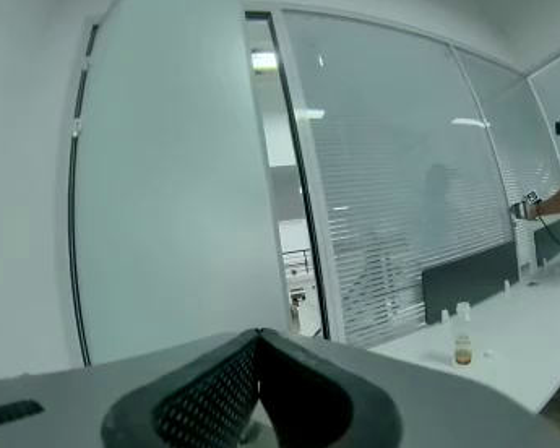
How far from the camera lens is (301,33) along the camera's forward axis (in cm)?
96.8

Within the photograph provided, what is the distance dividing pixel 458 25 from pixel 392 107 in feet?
4.421

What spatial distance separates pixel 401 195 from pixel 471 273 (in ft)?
1.700

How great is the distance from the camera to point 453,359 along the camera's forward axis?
59.2 cm

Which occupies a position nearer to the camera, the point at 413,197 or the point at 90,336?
the point at 90,336

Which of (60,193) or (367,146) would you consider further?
(367,146)

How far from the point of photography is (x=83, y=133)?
0.713 m

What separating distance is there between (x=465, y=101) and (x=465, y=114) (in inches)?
4.23

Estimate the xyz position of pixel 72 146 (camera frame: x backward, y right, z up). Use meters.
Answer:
(-0.698, -0.768, 0.278)

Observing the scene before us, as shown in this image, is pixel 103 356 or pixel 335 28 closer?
pixel 103 356

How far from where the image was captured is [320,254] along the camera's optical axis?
0.855m

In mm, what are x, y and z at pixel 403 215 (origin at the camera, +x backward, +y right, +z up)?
(-988, 526, 34)

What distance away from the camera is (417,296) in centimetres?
96.3

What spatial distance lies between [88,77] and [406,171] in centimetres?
143.8

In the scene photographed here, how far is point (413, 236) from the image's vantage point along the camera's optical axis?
0.989 m

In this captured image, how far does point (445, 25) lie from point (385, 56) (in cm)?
87.8

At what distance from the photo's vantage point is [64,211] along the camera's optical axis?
662mm

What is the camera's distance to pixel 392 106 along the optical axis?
1038mm

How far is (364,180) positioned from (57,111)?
1.259 metres

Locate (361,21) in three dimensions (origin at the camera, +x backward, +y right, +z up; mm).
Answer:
(-1073, 469, 1107)

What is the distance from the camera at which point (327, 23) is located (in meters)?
1.014
